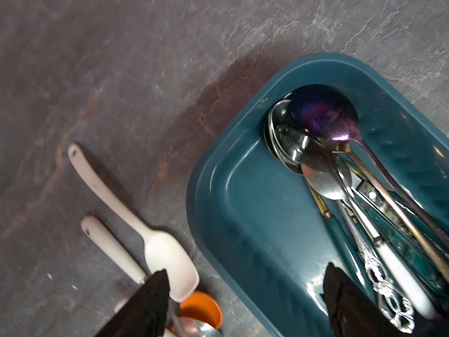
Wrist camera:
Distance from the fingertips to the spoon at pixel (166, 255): 14.3 centimetres.
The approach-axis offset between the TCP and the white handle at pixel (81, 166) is 12.8 centimetres.
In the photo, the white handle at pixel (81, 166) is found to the left of the gripper.
